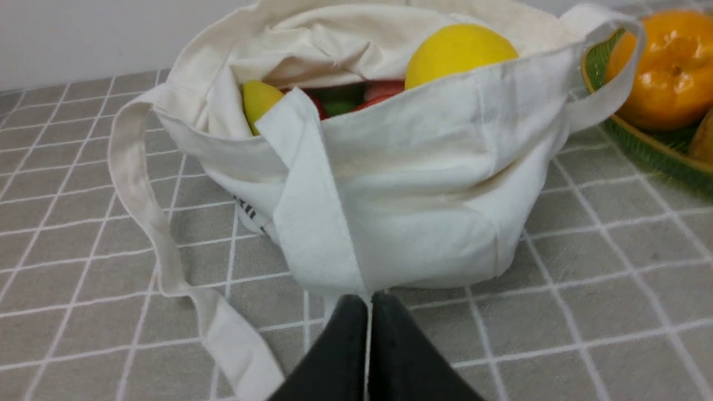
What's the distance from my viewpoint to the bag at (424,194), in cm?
23.8 centimeters
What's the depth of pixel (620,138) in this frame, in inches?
14.8 inches
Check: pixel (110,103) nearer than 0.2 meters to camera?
no
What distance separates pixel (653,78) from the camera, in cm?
34.7 centimeters
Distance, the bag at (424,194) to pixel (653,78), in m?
0.219 meters
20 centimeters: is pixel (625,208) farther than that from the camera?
yes
